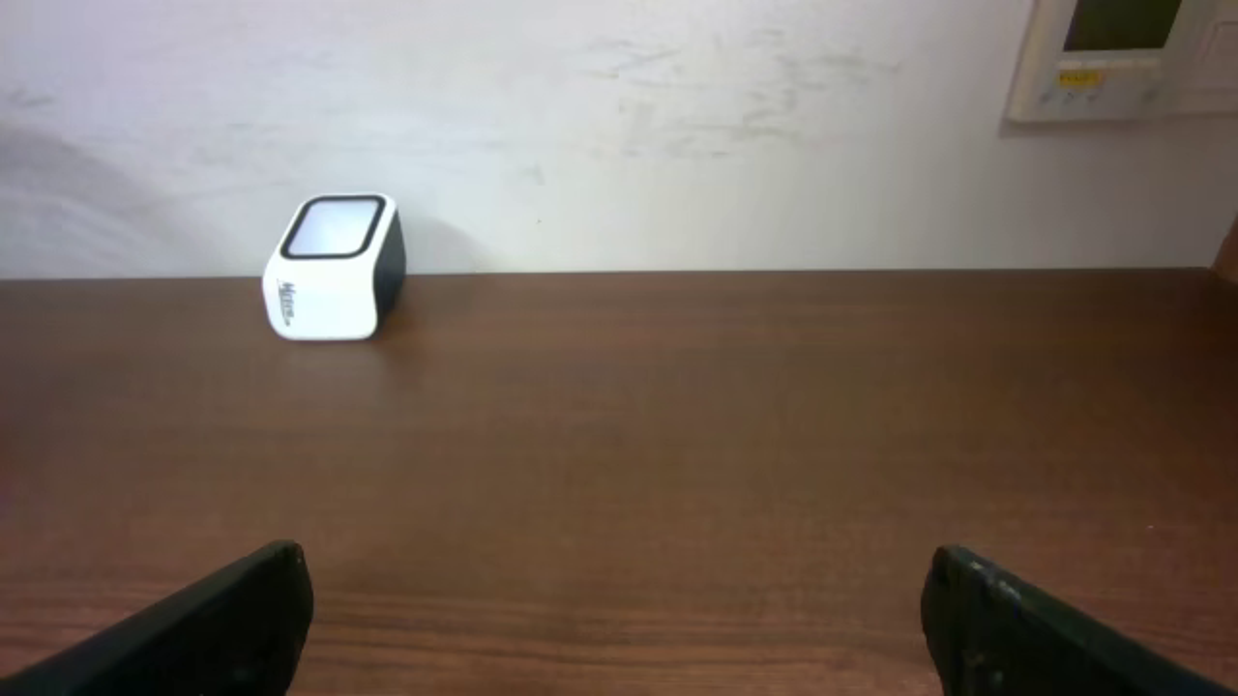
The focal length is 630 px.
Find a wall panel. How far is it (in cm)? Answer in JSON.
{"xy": [1128, 55], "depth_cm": 51.8}
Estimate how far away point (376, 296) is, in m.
0.51
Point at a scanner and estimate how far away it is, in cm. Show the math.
Pixel: (333, 269)
Edge pixels: (265, 266), (405, 266)
Apparent span = 405 - 265 = 140 px
Actual span ~ 11.6 cm
Distance = focal length * actual span / apparent span = 630 * 11.6 / 140 = 52.2 cm
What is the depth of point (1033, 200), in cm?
59.1
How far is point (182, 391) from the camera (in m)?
0.46
